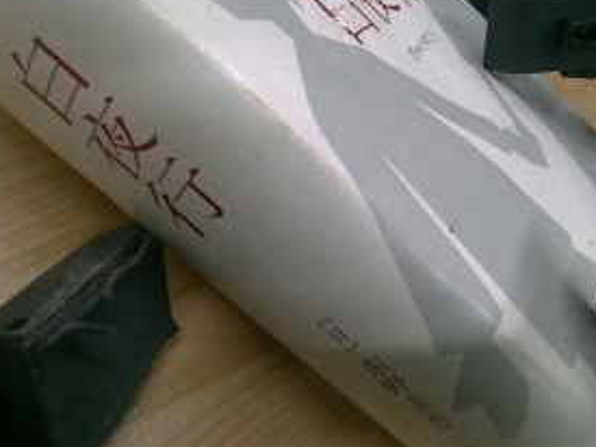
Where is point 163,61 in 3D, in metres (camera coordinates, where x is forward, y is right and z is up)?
(0.066, -0.018, 0.022)

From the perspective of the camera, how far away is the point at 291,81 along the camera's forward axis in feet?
0.238

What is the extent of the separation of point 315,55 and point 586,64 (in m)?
0.099

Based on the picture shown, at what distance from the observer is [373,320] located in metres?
0.072

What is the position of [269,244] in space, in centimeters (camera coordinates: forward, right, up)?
(7.2, -0.4, -0.3)

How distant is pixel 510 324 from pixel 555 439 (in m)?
0.022

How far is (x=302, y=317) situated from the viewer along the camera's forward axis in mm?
77

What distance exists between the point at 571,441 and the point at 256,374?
6.3cm

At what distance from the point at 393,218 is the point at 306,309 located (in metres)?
0.020

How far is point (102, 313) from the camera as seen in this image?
6.9 centimetres

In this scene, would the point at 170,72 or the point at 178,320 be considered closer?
the point at 170,72

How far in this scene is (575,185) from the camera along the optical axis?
121mm

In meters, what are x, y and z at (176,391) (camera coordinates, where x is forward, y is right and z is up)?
(0.097, -0.024, -0.034)

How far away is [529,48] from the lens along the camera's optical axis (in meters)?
0.126

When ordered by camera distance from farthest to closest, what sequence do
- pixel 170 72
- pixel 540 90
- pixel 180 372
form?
1. pixel 540 90
2. pixel 180 372
3. pixel 170 72

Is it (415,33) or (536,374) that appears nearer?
(536,374)

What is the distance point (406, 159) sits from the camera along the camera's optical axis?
0.261 feet

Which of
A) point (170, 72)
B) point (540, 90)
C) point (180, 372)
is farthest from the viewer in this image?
point (540, 90)

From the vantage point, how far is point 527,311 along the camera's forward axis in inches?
2.99

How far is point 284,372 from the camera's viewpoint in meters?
0.110

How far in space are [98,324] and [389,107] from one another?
0.195 ft

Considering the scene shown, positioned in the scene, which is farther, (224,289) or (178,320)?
(178,320)
